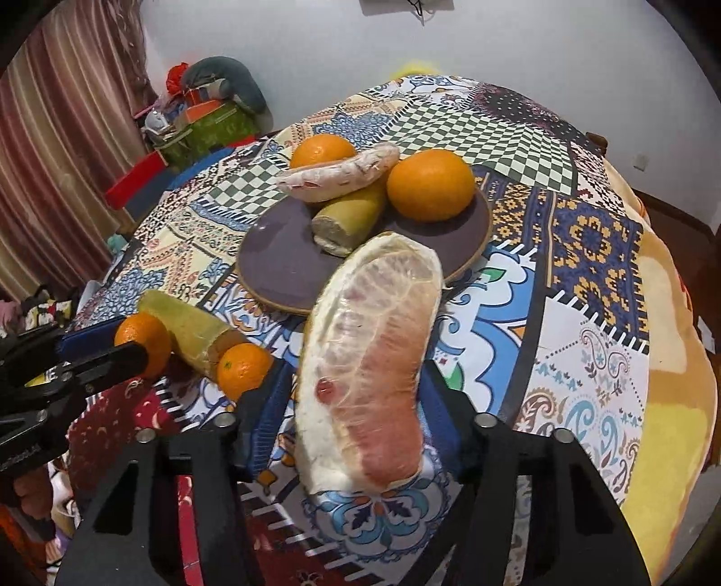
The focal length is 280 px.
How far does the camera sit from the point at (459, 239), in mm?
Depth: 166 mm.
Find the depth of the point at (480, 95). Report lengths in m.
It's about 0.360 m away.
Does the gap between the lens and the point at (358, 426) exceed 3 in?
yes
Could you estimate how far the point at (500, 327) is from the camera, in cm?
Approximately 12.7 cm.
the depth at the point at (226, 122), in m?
The camera is 1.225 m from the point at (226, 122).
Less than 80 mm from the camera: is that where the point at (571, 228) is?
no
